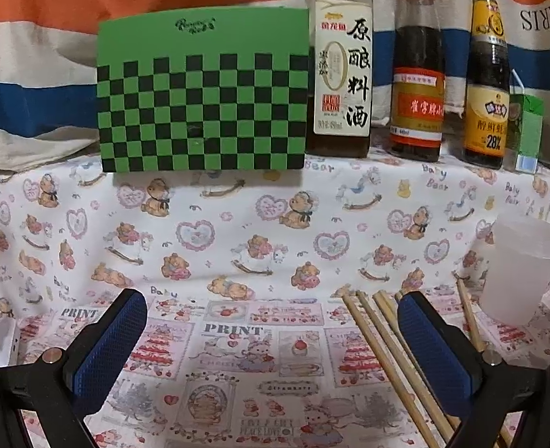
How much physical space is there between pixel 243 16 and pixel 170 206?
6.92 inches

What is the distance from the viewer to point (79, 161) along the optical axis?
265 mm

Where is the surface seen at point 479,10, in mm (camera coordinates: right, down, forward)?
(257, -258, 231)

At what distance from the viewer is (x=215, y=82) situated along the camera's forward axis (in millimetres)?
203

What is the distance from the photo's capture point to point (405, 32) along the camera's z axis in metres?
0.255

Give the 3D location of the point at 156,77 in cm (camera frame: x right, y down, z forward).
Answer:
(-9.1, -11.2, 19.7)

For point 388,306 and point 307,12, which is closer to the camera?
point 307,12

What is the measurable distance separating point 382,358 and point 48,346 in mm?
315

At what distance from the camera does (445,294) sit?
1.020ft

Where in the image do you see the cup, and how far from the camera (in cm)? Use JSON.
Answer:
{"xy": [519, 275], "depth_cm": 22.1}

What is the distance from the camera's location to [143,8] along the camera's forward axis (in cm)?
23.0

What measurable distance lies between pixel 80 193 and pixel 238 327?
20.3 cm

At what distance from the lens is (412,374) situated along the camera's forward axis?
0.669ft

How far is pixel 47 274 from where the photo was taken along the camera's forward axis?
0.280 m

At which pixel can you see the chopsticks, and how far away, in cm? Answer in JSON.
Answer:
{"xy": [388, 348], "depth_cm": 23.8}

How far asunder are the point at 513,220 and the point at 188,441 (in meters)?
0.387

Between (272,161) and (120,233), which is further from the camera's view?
(120,233)

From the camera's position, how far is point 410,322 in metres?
0.096

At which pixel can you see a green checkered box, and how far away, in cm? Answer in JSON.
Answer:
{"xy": [201, 91], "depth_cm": 20.5}

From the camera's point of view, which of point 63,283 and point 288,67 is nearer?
point 288,67
